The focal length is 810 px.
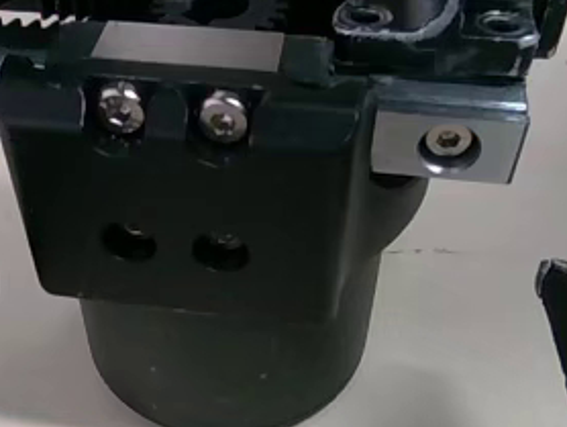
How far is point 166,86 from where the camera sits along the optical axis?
7.5 cm

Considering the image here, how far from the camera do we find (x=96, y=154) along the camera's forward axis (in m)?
0.078

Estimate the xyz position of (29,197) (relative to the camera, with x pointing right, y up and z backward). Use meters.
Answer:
(-0.027, 0.002, -0.082)

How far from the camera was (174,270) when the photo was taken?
0.285 ft

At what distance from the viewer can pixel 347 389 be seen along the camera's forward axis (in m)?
0.127

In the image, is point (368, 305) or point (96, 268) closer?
point (96, 268)

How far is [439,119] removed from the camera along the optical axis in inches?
3.17

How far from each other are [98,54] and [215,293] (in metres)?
0.028

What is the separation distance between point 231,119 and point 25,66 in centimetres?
2.2

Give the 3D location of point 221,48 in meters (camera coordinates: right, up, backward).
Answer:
(-0.006, 0.016, -0.079)

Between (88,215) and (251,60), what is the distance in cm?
2.3

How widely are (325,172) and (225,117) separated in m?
0.011

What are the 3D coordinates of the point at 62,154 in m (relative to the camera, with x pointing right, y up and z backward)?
(-0.022, 0.006, -0.078)

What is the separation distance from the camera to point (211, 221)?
0.268 feet

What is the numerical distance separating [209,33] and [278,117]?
0.54 inches

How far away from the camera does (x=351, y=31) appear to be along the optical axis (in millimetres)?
81

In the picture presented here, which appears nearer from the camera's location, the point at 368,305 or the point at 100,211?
the point at 100,211

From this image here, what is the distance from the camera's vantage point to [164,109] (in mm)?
75

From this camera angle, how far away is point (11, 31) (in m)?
0.088
